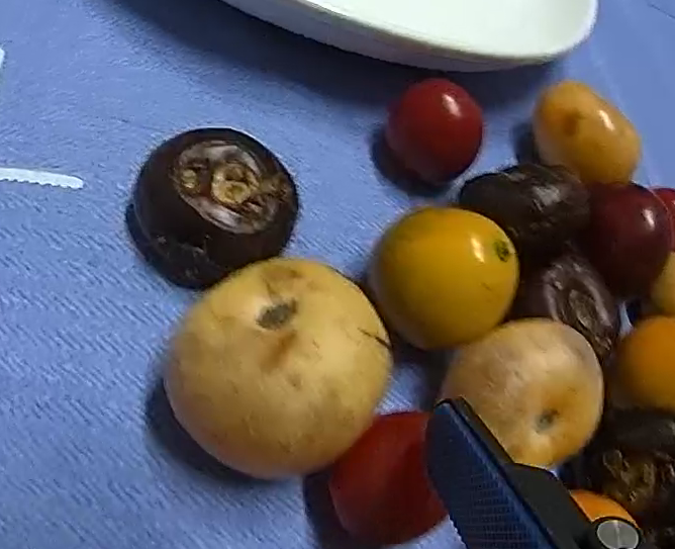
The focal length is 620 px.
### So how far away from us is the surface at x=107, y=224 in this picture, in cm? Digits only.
15.2

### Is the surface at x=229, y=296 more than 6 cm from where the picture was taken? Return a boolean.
true

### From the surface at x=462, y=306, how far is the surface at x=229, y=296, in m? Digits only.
0.058

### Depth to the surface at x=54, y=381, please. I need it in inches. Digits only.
5.0

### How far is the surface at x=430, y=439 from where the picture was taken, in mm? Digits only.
122

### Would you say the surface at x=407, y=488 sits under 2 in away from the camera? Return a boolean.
false

